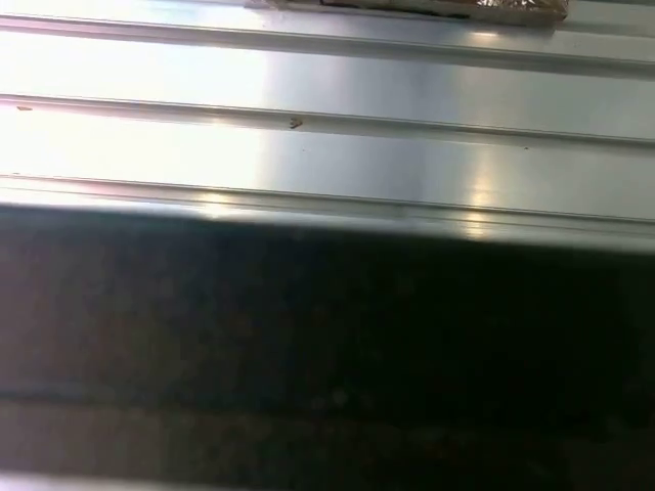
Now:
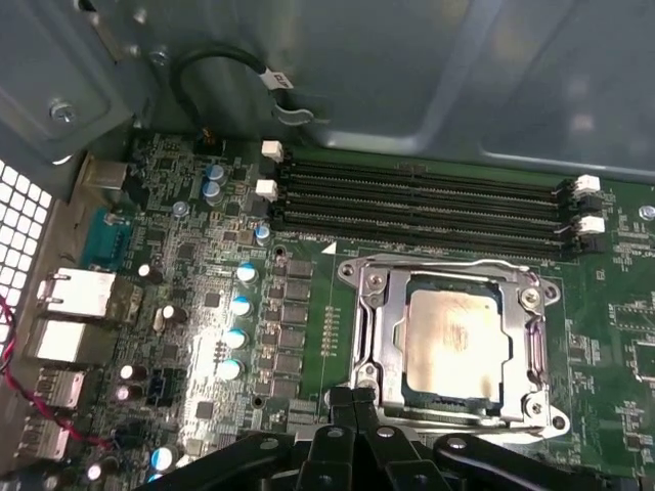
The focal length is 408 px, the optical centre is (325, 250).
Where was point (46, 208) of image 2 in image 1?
out of view
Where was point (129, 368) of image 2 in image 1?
out of view
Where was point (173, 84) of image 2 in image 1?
out of view
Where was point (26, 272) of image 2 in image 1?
out of view
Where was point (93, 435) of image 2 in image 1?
out of view
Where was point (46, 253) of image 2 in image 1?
out of view
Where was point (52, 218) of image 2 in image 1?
out of view
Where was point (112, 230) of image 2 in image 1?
out of view
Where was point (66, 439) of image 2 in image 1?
out of view
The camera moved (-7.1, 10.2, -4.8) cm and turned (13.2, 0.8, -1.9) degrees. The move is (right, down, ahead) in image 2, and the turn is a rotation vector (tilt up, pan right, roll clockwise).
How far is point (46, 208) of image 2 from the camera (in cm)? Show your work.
Match in image 1: out of view, so can't triangulate
Estimated depth ≈ 15.1 cm
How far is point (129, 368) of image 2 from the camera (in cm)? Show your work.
Match in image 1: out of view, so can't triangulate
Estimated depth ≈ 16.0 cm
